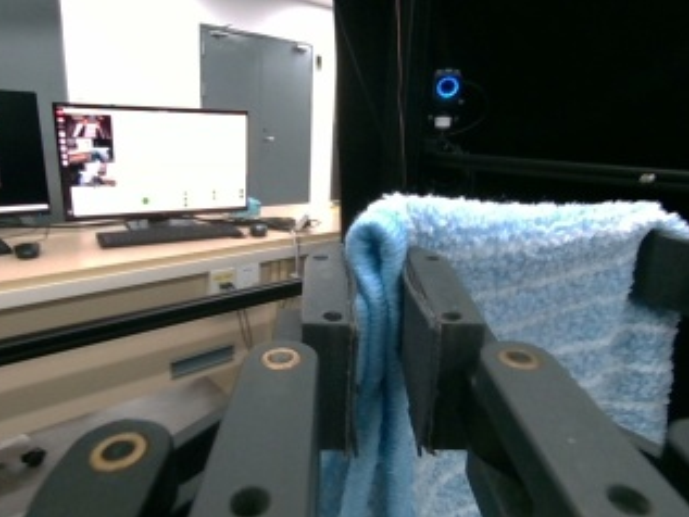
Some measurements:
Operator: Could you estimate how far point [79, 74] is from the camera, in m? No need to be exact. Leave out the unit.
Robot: 3.22
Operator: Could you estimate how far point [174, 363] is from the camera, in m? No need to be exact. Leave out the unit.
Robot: 1.38
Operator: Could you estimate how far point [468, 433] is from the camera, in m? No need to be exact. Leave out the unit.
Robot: 0.08
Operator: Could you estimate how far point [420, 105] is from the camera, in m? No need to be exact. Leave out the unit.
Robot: 1.30
